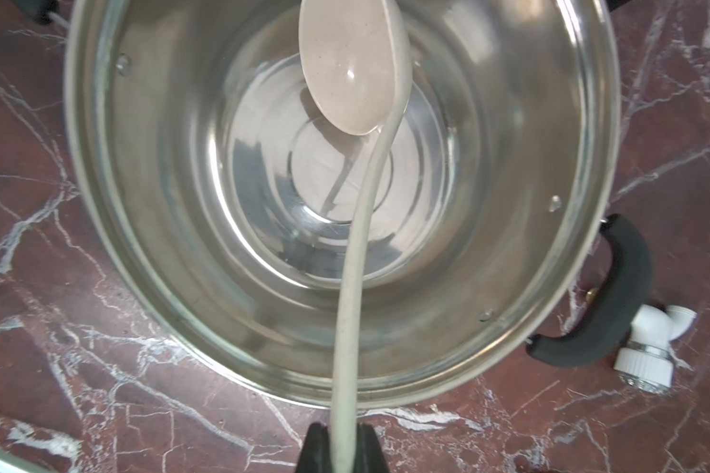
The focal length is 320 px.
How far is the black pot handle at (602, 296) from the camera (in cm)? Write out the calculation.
True span ≈ 7.9 cm
Opposite edges: (559, 366), (641, 235)
Apparent span = sqrt((641 - 559)^2 + (366 - 235)^2) = 155 px
Distance from the camera = focal length * true span / apparent span = 320 * 7.9 / 155 = 16.3 cm
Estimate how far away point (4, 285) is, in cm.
24.6
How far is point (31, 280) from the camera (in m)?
0.248
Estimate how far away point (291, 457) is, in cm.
29.0
